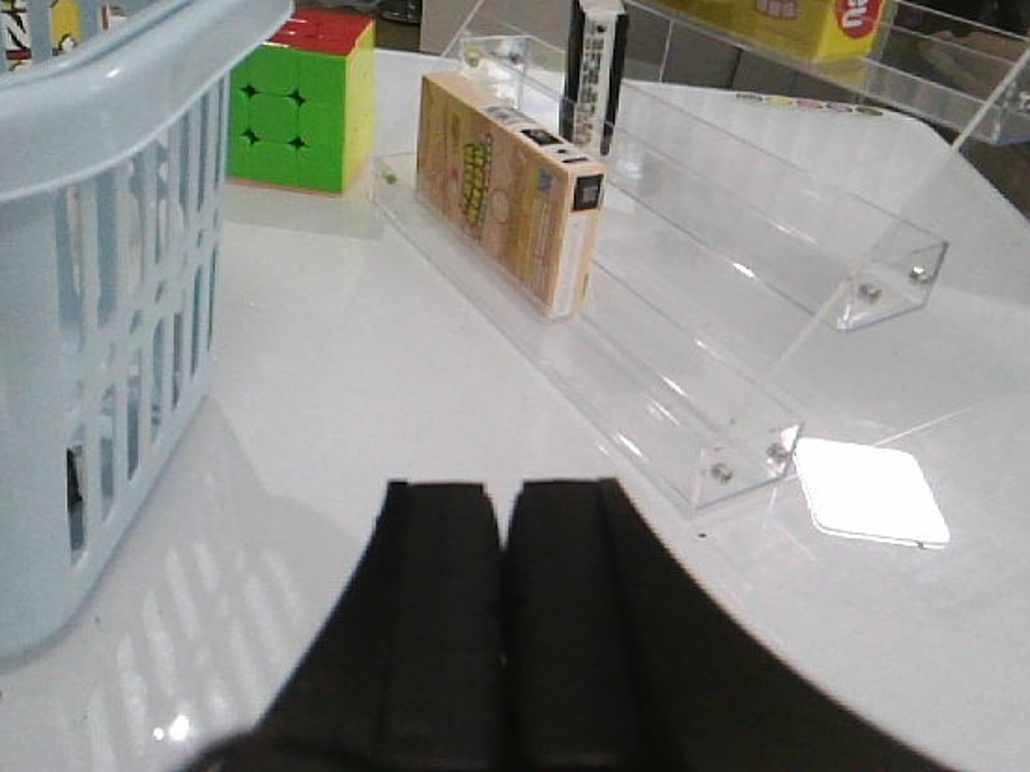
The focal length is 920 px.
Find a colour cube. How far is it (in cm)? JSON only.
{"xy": [303, 88], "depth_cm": 55.7}
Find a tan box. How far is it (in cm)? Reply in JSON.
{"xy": [516, 187], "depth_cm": 47.6}
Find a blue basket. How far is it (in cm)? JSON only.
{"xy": [58, 174], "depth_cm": 18.4}
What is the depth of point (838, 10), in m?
0.41
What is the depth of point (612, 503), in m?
0.10
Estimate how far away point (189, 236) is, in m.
0.32
